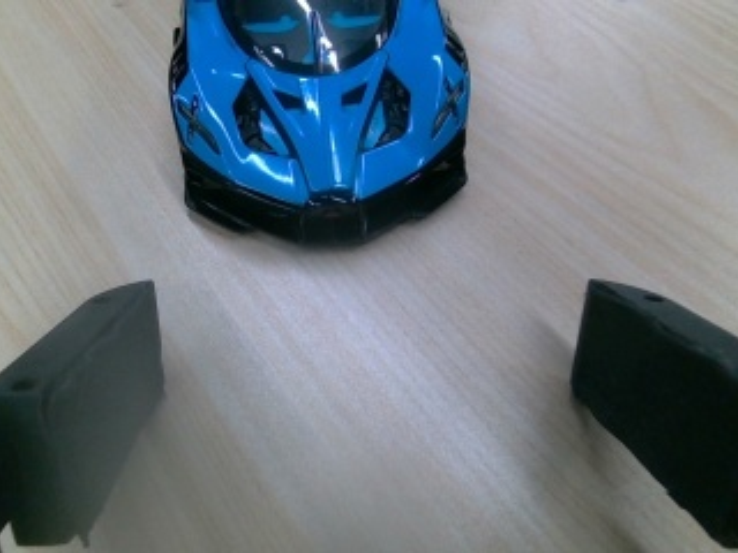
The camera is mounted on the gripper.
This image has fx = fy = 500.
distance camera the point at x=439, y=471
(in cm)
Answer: About 9.8 cm.
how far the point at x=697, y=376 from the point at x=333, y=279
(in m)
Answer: About 0.070 m.
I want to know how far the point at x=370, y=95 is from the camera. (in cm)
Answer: About 11.3 cm.
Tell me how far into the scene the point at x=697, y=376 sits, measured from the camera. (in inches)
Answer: About 2.7 in.
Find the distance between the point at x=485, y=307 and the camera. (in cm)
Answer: About 11.5 cm.
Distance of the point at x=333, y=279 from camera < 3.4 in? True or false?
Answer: False.
